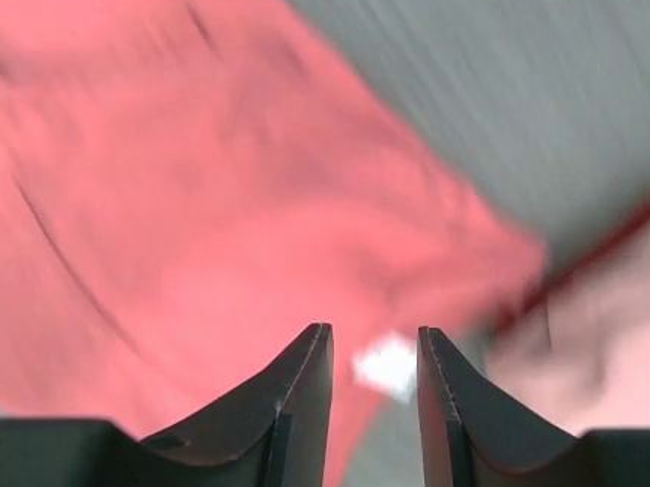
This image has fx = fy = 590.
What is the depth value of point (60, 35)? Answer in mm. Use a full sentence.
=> Point (60, 35) lies at roughly 278 mm from the camera.
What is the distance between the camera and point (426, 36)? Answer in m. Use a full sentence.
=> Point (426, 36) appears at a camera distance of 0.307 m.
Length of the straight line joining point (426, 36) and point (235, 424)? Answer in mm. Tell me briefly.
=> Straight-line distance, point (426, 36) to point (235, 424): 269 mm.
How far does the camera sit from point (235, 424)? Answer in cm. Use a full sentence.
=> Point (235, 424) appears at a camera distance of 8.3 cm.
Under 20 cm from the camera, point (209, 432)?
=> Yes
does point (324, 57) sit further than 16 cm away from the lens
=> Yes
